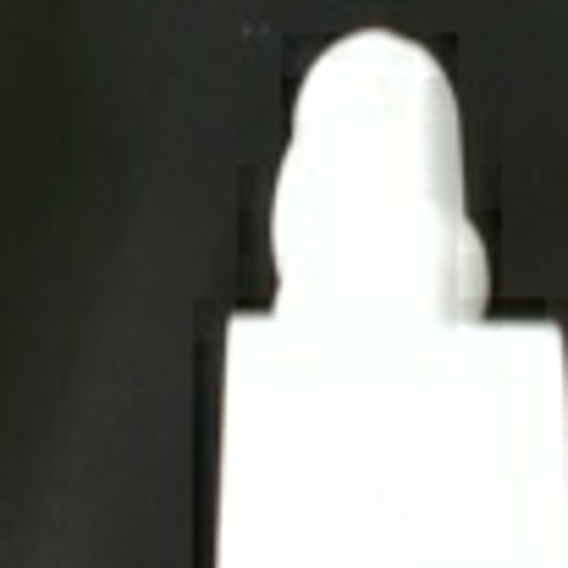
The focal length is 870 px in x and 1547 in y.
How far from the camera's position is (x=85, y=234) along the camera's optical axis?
0.394 feet

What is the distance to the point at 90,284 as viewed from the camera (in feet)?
0.39

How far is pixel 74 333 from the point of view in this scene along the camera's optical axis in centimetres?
11.5

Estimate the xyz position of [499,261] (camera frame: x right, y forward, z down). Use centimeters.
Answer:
(2.9, 11.7, -0.2)

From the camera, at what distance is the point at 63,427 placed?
11.1 cm

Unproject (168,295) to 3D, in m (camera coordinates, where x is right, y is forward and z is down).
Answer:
(-0.015, 0.117, 0.001)

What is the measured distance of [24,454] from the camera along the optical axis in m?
0.11

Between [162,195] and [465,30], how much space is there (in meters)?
0.05

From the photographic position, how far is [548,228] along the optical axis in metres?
0.12

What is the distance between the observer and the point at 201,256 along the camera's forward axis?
0.12 m

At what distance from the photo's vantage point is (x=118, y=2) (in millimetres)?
134

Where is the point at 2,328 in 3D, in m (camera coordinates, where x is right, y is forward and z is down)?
(-0.036, 0.115, 0.003)

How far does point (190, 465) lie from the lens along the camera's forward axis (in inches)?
4.26

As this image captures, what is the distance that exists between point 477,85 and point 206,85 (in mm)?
40
